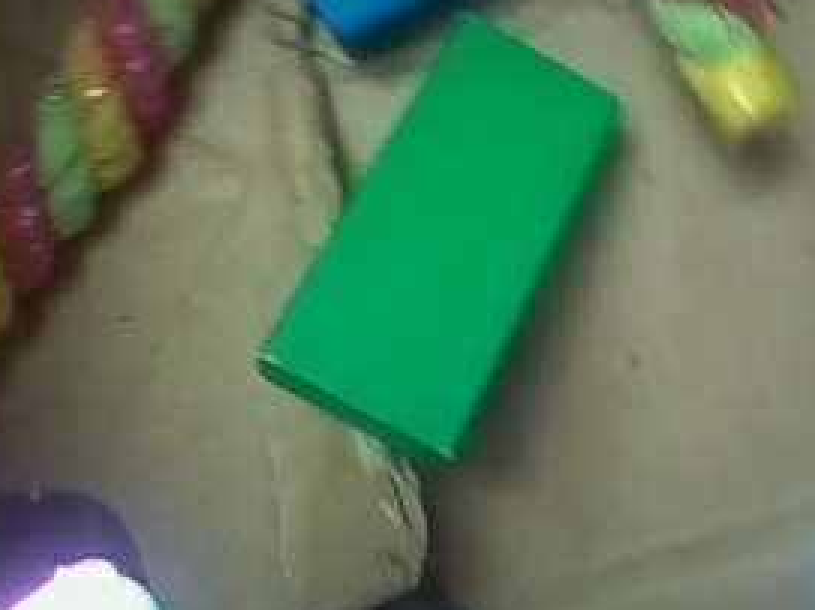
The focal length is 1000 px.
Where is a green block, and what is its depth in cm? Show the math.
Location: (404, 314)
Edges: (349, 420), (546, 58)
Size in the image = √((546 − 349)² + (420 − 58)²) = 412 px
Real size ≈ 6.6 cm
Distance from the camera = focal length × real size / size in the image = 1000 × 6.6 / 412 = 16.0 cm
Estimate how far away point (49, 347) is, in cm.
17.2
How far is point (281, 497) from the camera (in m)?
0.17
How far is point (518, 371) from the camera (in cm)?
18.1
